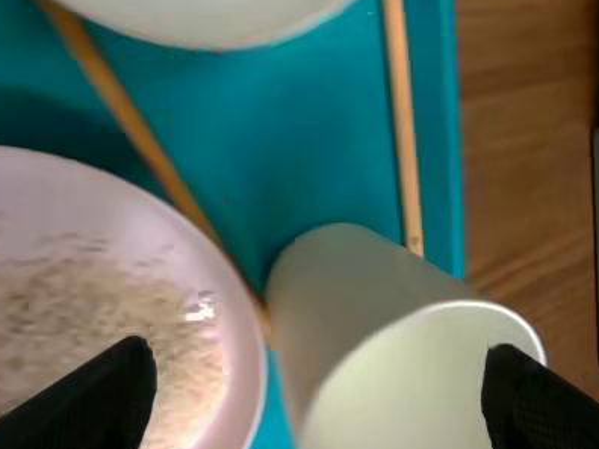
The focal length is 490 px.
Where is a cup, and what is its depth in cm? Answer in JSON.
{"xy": [387, 331], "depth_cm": 12.4}
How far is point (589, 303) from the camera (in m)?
0.27
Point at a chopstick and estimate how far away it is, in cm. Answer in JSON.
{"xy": [65, 21], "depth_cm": 15.1}
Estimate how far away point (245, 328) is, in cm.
18.8
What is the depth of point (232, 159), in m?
0.18
